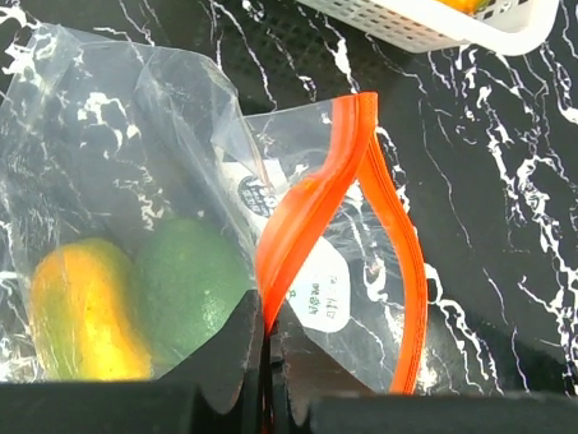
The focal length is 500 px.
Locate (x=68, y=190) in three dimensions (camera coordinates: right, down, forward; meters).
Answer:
(-0.147, -0.017, 0.327)

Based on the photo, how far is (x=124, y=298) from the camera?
0.320m

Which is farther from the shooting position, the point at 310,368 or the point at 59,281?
the point at 59,281

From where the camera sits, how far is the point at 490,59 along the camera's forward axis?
45.1 cm

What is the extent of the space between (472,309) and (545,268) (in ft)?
0.286

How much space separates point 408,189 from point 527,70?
171mm

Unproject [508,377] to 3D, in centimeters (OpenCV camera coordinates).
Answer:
(19.0, 13.9, 42.8)

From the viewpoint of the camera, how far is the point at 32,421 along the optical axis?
0.104ft

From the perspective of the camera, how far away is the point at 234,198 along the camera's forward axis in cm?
35.2

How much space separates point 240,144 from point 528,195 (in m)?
0.269

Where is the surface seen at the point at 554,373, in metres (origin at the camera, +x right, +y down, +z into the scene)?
(0.239, 0.141, 0.445)

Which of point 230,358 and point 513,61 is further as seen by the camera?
point 513,61

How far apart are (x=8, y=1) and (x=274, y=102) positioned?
7.51 inches

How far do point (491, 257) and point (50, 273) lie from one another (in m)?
0.351

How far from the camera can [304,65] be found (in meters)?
0.391

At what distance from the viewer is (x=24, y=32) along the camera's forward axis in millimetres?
328

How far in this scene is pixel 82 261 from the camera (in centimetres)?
32.1

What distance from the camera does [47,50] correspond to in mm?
331

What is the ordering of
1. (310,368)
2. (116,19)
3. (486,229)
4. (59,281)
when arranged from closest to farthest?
(310,368), (59,281), (116,19), (486,229)

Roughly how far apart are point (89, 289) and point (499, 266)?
334 millimetres

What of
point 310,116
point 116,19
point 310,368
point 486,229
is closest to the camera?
point 310,368

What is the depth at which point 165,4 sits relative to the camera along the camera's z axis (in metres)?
0.360

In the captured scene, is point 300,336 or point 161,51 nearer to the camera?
point 300,336
